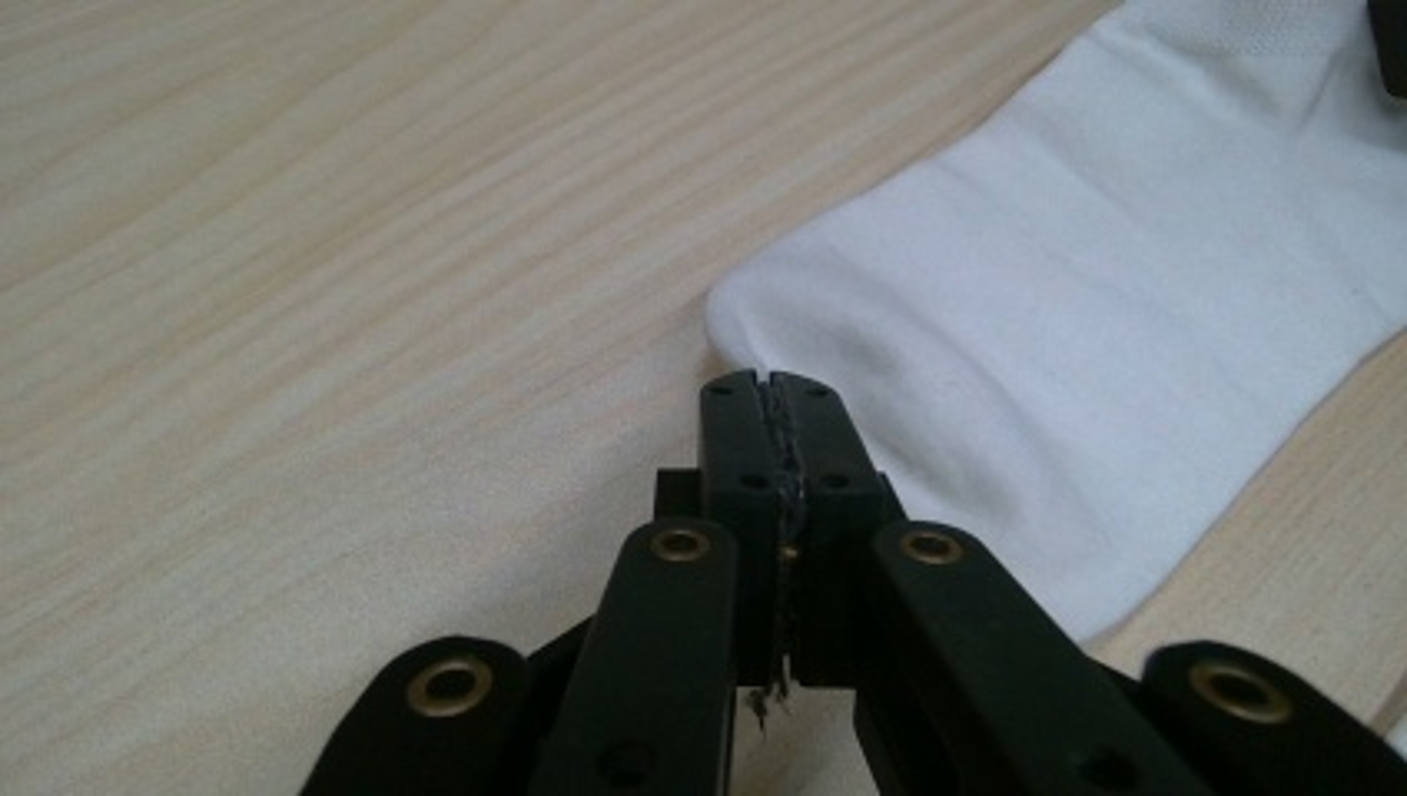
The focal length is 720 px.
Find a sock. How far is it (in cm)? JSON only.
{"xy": [1083, 310], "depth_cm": 13.6}
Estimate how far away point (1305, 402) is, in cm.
13.0
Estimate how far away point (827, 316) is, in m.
0.106
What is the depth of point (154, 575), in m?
0.106
